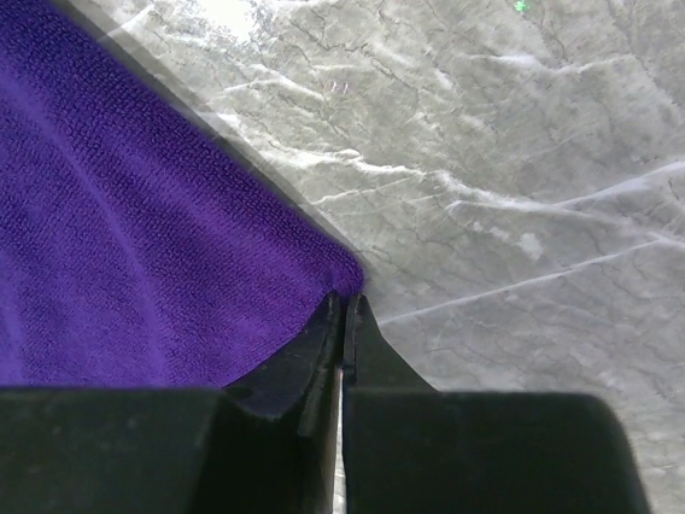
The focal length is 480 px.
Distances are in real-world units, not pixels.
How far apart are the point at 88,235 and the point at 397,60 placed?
0.106 meters

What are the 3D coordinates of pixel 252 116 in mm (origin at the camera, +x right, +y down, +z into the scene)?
(-23, -36, 123)

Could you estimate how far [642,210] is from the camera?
0.117 m

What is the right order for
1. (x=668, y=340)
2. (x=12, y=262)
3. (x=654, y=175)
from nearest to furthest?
(x=654, y=175) < (x=668, y=340) < (x=12, y=262)

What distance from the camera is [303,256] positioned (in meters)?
0.138

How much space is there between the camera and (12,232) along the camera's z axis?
0.152 m

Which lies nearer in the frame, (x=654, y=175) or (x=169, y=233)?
(x=654, y=175)

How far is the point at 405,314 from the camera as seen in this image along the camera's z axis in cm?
15.1

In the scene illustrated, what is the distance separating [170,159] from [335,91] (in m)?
0.048

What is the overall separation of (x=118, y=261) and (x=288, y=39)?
8.7cm

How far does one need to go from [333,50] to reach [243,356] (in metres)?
0.105

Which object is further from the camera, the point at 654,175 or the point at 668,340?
the point at 668,340

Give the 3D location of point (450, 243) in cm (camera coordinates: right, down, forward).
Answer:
(3.1, -0.4, 13.3)

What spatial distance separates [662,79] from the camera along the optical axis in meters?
0.099

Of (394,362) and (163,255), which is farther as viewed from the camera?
(163,255)

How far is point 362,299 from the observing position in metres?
0.135

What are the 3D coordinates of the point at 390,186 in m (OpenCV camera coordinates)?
(0.013, -0.019, 0.127)

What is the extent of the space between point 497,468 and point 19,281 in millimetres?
178

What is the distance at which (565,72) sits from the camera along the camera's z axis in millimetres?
103

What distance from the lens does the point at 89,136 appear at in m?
0.125

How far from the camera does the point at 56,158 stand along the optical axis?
134 millimetres

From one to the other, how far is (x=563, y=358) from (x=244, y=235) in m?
0.107

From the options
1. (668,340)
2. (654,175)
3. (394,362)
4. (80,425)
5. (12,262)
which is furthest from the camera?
(12,262)
